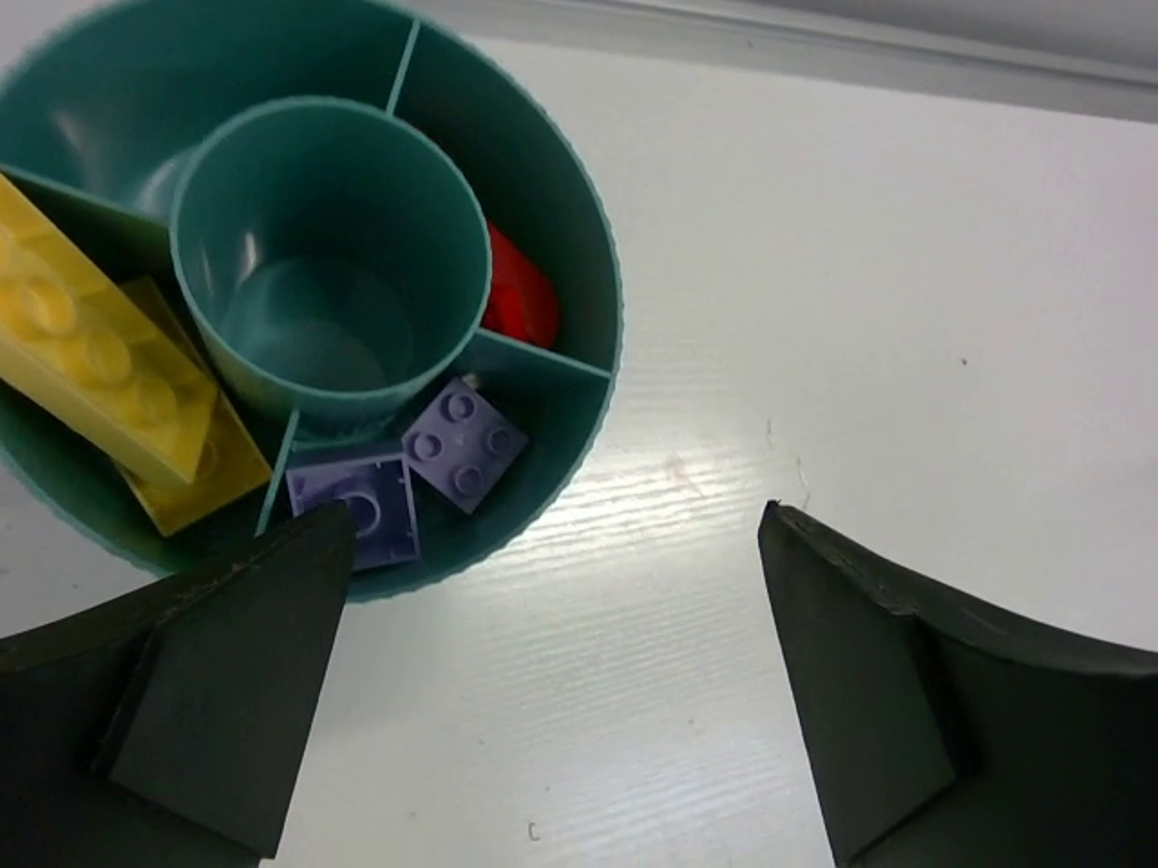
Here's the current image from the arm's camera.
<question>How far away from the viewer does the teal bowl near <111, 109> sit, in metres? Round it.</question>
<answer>0.18 metres</answer>
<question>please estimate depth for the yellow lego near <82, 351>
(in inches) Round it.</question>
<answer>6 inches</answer>
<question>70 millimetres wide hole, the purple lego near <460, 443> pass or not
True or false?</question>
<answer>true</answer>
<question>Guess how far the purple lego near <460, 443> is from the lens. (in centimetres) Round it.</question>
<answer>22 centimetres</answer>
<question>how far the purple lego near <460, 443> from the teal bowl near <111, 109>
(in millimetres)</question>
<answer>124 millimetres</answer>
